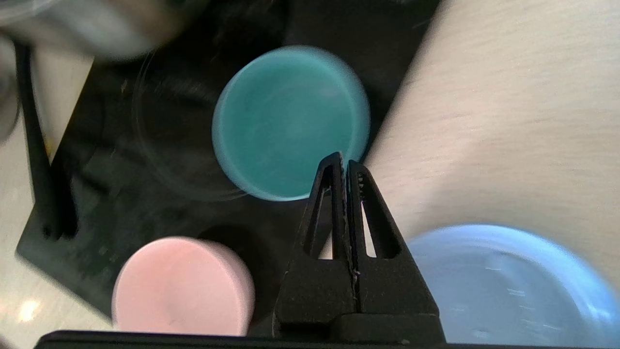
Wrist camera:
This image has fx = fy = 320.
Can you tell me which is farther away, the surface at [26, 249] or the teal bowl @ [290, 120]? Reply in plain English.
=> Between the surface at [26, 249] and the teal bowl @ [290, 120], the more distant from the lens is the surface at [26, 249].
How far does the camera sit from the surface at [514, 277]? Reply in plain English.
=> The surface at [514, 277] lies at roughly 25.3 cm from the camera.
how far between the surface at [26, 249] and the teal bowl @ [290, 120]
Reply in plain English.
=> The direct distance between the surface at [26, 249] and the teal bowl @ [290, 120] works out to 33.7 cm.
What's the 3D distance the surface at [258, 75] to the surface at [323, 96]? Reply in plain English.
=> Measured point to point, the surface at [258, 75] and the surface at [323, 96] are 5.7 cm apart.
